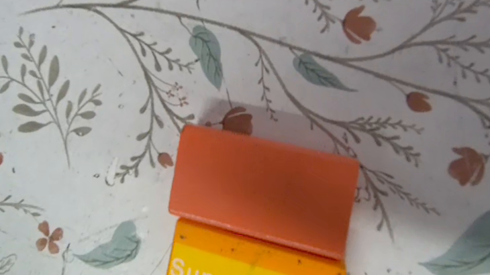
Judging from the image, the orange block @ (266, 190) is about fifty-eight millimetres long.
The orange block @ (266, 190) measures twenty-nine millimetres across.
